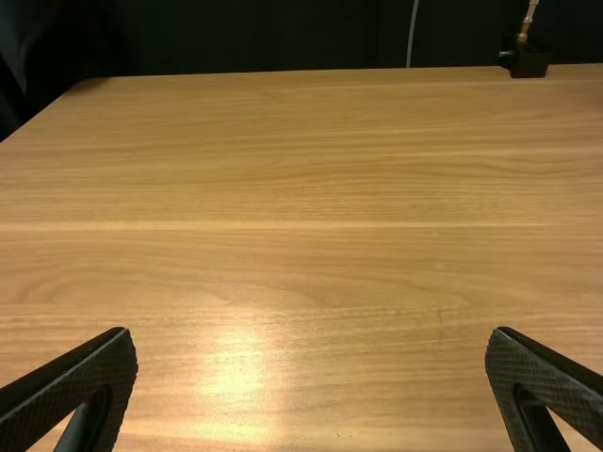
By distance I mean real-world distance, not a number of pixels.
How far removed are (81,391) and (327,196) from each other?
289 mm

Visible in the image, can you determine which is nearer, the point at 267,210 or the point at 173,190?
the point at 267,210

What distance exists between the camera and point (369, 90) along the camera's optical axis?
1.658 ft

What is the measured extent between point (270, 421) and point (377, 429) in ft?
0.188

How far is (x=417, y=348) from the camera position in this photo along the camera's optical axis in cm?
22.6

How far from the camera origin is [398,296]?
0.839 feet

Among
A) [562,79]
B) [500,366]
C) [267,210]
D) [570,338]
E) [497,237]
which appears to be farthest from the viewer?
[562,79]

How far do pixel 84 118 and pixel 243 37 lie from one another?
267 mm

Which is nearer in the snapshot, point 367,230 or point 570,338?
point 570,338

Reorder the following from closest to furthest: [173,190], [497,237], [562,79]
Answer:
[497,237] < [173,190] < [562,79]

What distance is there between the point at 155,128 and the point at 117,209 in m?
0.156

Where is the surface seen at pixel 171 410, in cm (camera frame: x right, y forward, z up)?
(-7.6, 20.7, -10.5)

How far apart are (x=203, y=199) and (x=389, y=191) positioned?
0.572 ft

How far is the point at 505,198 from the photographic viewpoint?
0.326 m

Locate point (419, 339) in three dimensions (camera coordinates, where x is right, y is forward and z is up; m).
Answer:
(0.072, 0.230, -0.072)

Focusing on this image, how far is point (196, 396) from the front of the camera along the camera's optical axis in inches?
8.32

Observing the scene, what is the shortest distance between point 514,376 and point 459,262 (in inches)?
8.55

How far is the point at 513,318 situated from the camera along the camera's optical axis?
23.8 centimetres

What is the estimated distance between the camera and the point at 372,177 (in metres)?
0.359

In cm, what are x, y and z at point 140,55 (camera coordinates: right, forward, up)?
(-27.7, 61.7, 28.6)

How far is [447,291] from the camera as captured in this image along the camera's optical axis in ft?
0.840

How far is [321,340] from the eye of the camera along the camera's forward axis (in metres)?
0.234

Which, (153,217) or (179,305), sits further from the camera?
(153,217)
